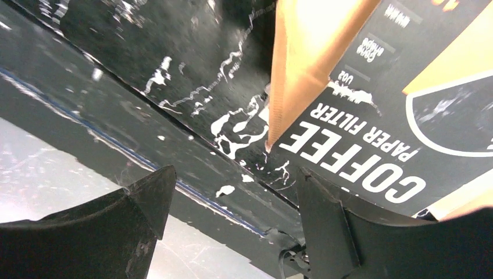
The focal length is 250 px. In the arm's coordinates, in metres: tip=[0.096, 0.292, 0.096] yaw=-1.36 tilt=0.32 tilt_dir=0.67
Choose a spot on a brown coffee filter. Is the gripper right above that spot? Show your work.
Brown coffee filter: pixel (319, 24)
Spot straight below the gripper: (250, 110)
Gap right in the picture ≈ 0.041 m
Gap up in the picture ≈ 0.077 m
Picture right, in the arm's axes = (cos(yaw), sin(yaw)) = (cos(-1.36), sin(-1.36)) = (0.209, -0.978)
Picture up, in the arm's axes = (-sin(yaw), cos(yaw)) = (0.978, 0.209)
Move = gap right · picture right + gap up · picture up = 0.041 · (0.209, -0.978) + 0.077 · (0.978, 0.209) = (0.084, -0.024) m
Target = tip + move = (0.096, 0.292) + (0.084, -0.024) = (0.180, 0.268) m
Length of the move = √(0.084² + (-0.024)²) = 0.087 m
Lined up (within 0.02 m)? 0.087 ≥ 0.02, so no
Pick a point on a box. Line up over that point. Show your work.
Box: pixel (390, 133)
Spot straight below the gripper: (250, 110)
Gap right in the picture ≈ 0.093 m
Gap up in the picture ≈ 0.017 m (measured parallel to the ground, though from here the point appears below the landing spot)
Picture right, in the arm's axes = (cos(yaw), sin(yaw)) = (cos(-1.36), sin(-1.36)) = (0.209, -0.978)
Picture up, in the arm's axes = (-sin(yaw), cos(yaw)) = (0.978, 0.209)
Move = gap right · picture right + gap up · picture up = 0.093 · (0.209, -0.978) + 0.017 · (0.978, 0.209) = (0.036, -0.087) m
Target = tip + move = (0.096, 0.292) + (0.036, -0.087) = (0.132, 0.205) m
Length of the move = √(0.036² + (-0.087)²) = 0.094 m
Lined up before moving (within 0.02 m)? 0.094 ≥ 0.02, so no
